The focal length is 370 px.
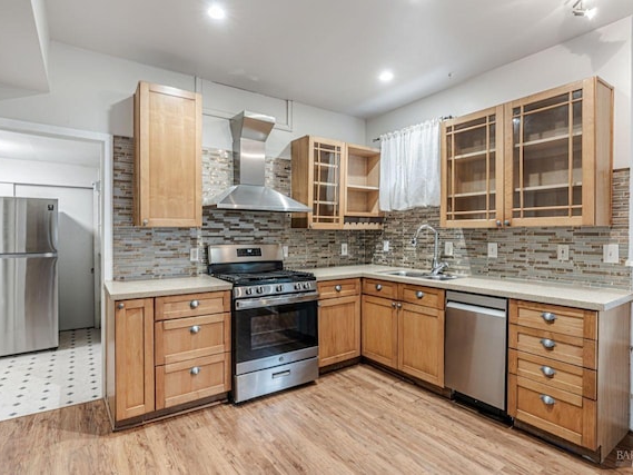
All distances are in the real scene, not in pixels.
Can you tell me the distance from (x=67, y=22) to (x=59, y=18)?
53 millimetres

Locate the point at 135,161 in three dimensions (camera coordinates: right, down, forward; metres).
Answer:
(-1.36, -0.57, 2.74)

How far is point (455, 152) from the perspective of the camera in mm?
3117

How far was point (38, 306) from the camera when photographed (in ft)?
13.1

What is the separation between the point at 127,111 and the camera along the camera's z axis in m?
2.84

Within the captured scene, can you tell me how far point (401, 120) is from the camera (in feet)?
12.8

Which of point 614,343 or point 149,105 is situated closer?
point 614,343

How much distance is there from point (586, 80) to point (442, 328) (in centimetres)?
186

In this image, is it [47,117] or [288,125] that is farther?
[288,125]

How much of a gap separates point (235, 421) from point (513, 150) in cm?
272

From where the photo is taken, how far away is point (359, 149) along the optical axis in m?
3.90

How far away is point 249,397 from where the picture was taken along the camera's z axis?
2.72 m

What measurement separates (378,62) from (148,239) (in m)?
2.31

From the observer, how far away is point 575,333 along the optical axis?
212 centimetres

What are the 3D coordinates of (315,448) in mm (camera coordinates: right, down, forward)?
(-8, 1248, 2184)

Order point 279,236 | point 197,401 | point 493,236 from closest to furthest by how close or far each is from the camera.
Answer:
point 197,401, point 493,236, point 279,236

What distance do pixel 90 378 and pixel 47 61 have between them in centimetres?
255

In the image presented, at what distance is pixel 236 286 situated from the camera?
2.71 meters

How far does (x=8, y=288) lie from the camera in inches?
151

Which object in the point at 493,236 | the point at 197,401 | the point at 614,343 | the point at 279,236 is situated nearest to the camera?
the point at 614,343

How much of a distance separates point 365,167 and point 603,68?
2.18 meters

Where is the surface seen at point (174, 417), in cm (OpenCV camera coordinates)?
(-98, 124, 251)

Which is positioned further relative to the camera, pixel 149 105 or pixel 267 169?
pixel 267 169
